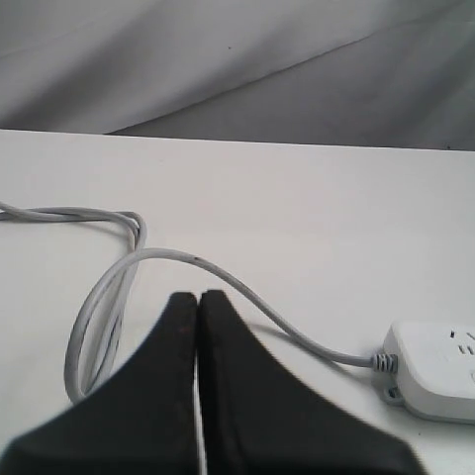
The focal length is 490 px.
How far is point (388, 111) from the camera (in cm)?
106.4
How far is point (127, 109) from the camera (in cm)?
97.7
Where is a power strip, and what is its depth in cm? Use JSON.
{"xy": [452, 376], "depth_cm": 31.2}
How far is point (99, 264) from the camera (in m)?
0.43
